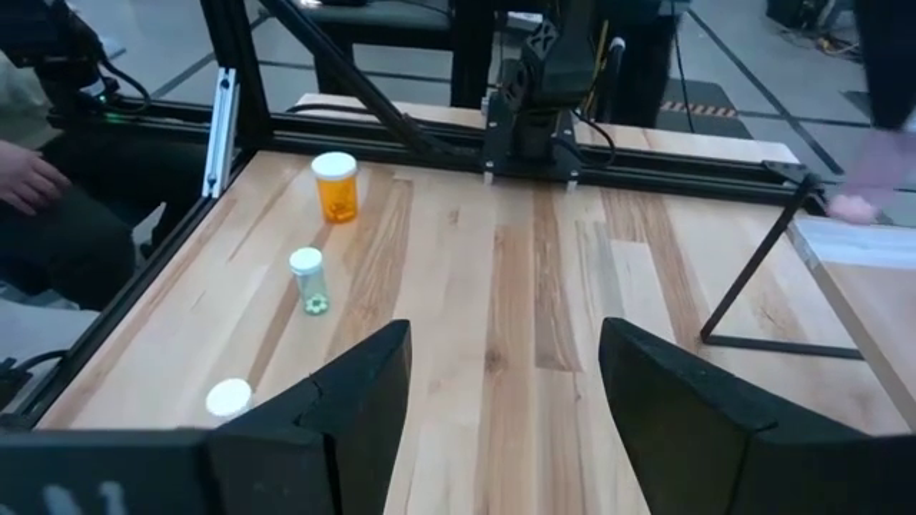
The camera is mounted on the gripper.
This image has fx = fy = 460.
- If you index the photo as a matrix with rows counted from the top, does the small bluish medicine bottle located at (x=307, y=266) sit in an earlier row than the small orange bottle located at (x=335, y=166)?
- No.
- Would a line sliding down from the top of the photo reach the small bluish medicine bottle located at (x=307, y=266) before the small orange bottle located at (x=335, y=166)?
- No.
